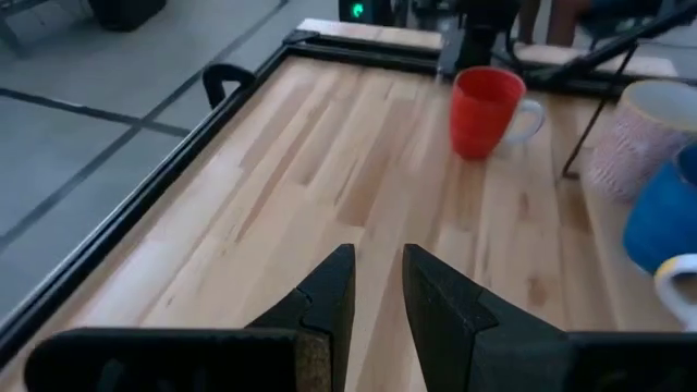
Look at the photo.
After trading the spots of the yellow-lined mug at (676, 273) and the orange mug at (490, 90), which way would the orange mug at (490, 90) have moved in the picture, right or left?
right
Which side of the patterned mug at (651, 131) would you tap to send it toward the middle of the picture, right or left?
right
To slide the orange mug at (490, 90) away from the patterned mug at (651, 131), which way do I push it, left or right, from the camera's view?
left
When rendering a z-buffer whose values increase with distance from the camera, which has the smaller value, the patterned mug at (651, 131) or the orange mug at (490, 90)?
the patterned mug
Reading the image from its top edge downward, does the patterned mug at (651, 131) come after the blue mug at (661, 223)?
no
